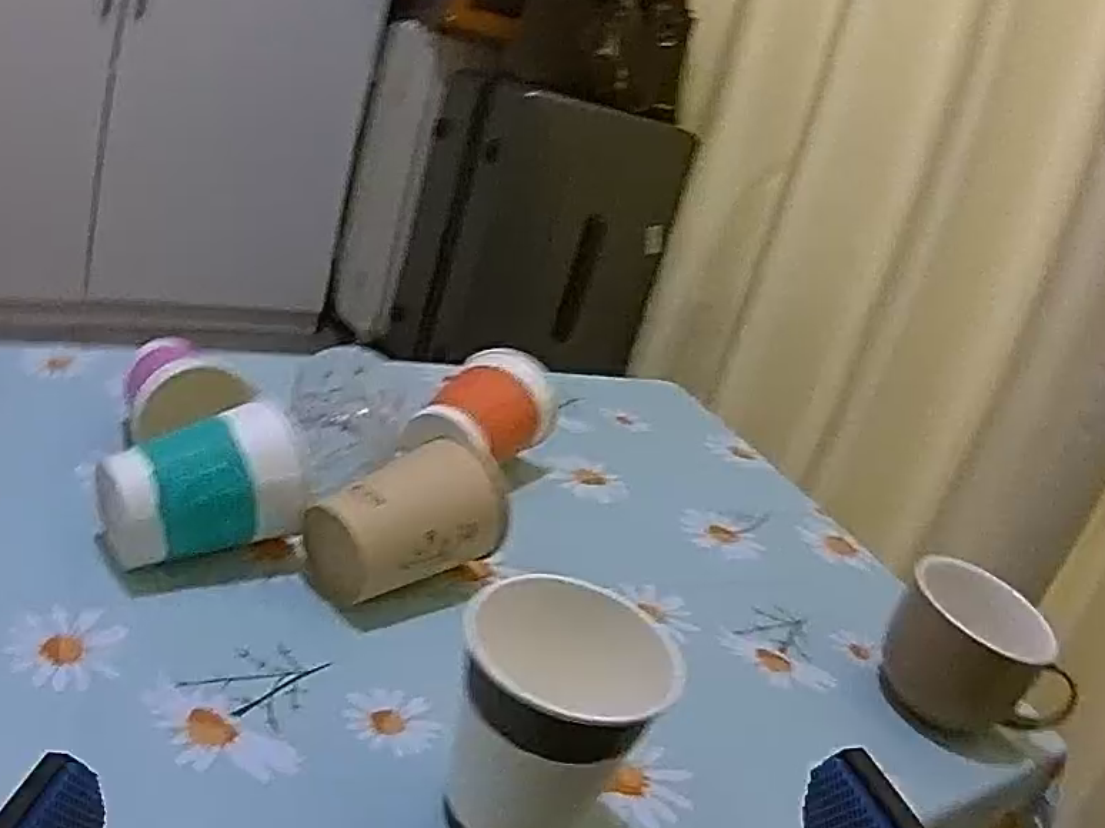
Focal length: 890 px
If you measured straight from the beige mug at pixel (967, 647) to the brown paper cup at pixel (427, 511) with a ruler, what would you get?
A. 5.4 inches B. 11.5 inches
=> B
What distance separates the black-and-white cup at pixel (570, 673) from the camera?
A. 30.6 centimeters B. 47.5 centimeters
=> A
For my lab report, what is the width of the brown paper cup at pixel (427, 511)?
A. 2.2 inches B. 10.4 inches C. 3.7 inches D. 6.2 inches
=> A
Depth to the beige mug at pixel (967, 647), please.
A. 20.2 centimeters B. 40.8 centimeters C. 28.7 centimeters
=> B
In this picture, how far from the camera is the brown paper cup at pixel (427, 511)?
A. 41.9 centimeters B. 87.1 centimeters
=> A
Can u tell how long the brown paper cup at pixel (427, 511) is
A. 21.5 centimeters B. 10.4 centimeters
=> B
